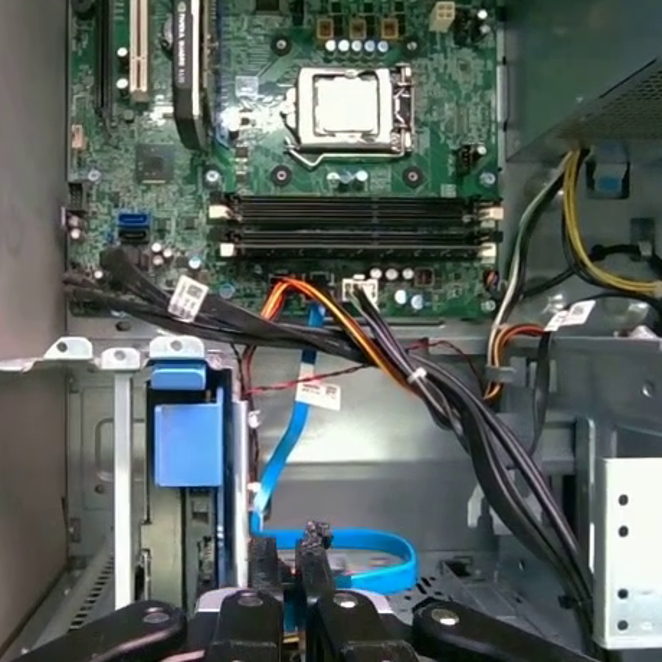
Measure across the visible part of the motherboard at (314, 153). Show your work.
True span ≈ 24.3 cm
Edges: (69, 153), (498, 153)
Span in pixels = 498 - 69 = 429 px
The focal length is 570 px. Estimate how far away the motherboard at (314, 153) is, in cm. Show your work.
Distance = focal length · true span / span in pixels = 570 · 24.3 / 429 = 32.3 cm
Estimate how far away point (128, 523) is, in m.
0.18
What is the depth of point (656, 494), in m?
0.18
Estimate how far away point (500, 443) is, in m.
0.25
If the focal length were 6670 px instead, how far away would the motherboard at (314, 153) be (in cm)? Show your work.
Distance = focal length · true span / span in pixels = 6670 · 24.3 / 429 = 377.8 cm
